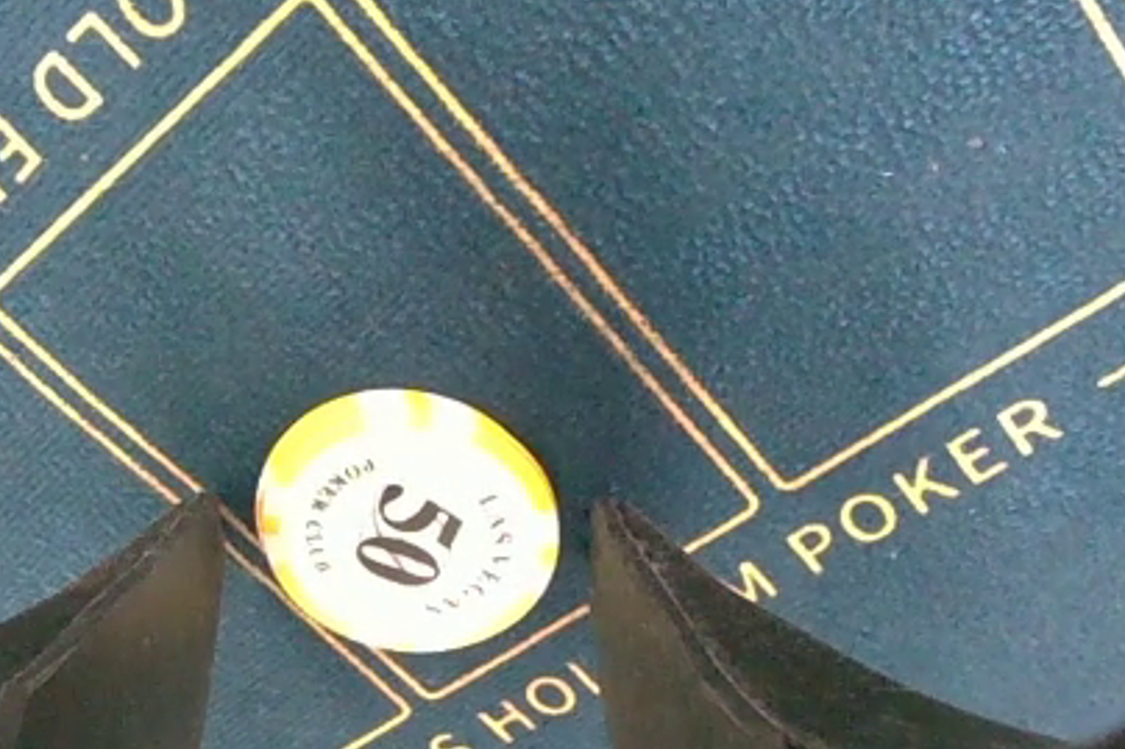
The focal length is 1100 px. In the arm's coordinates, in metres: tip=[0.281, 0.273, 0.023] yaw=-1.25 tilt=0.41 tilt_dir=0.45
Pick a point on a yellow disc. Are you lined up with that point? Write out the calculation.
Yellow disc: at (410, 527)
Where the gripper would land: (403, 526)
Gap right in the picture ~ 0.002 m
Gap up in the picture ~ 0.002 m
Picture right, in the arm's axes = (cos(yaw), sin(yaw)) = (cos(-1.25), sin(-1.25)) = (0.315, -0.949)
Picture up, in the arm's axes = (-sin(yaw), cos(yaw)) = (0.949, 0.315)
Move = gap right * picture right + gap up * picture up = 0.002 * (0.315, -0.949) + 0.002 * (0.949, 0.315) = (0.003, -0.001) m
New position = tip + move = (0.281, 0.273) + (0.003, -0.001) = (0.284, 0.272) m
Length of the move = sqrt(0.003**2 + (-0.001)**2) = 0.003 m
Lined up (within 0.02 m)? 0.003 < 0.02, so yes
